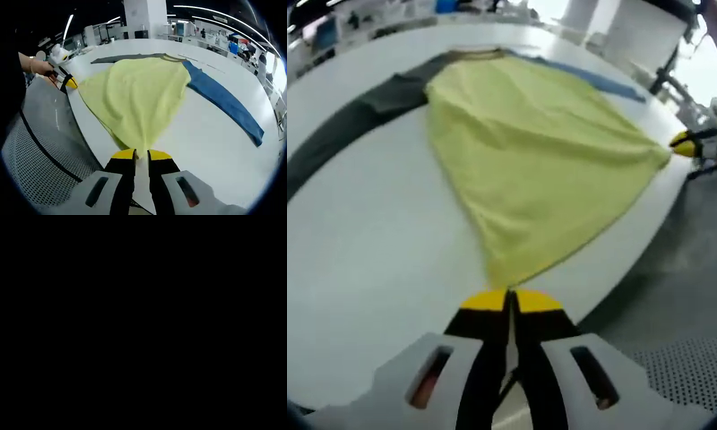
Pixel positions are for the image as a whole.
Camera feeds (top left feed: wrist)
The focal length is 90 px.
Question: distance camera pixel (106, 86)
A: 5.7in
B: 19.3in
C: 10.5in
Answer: C

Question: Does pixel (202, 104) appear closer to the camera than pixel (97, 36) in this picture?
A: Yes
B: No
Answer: A

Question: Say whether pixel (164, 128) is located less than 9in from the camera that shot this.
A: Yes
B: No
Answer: A

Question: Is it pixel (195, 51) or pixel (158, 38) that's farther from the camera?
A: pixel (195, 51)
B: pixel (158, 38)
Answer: B

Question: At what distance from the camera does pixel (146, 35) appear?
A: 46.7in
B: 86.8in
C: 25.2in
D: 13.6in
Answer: B

